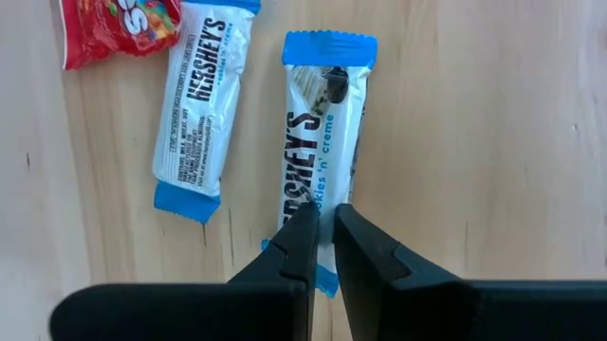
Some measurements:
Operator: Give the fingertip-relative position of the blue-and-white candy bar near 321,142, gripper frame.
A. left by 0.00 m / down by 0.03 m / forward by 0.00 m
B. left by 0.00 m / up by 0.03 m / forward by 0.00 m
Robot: B. left by 0.00 m / up by 0.03 m / forward by 0.00 m
